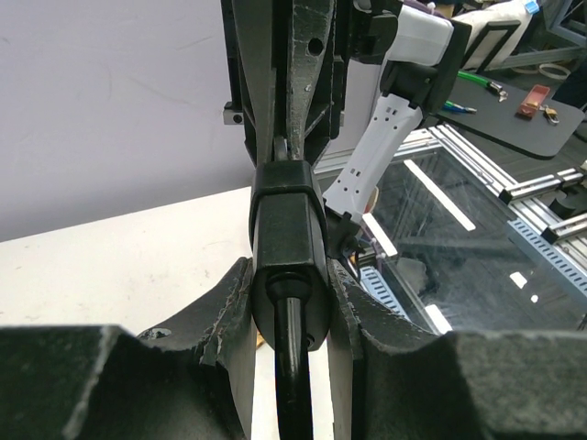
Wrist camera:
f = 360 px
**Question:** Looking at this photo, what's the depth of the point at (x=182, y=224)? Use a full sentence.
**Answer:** The depth of the point at (x=182, y=224) is 28.5 in.

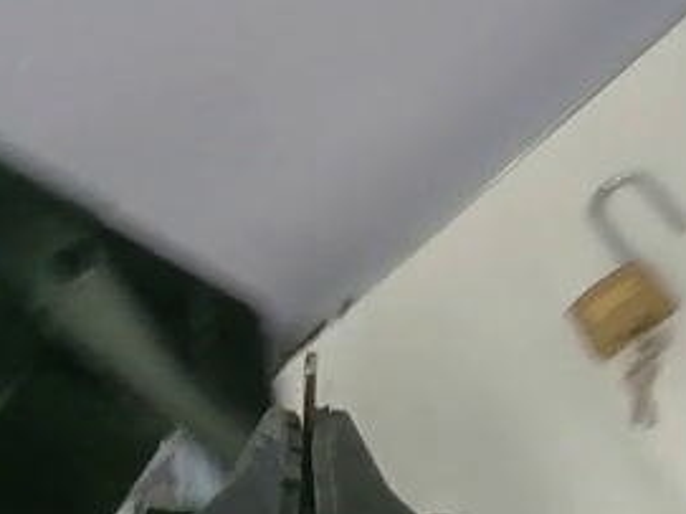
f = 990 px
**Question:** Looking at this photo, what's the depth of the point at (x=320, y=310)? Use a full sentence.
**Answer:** The depth of the point at (x=320, y=310) is 36.3 in.

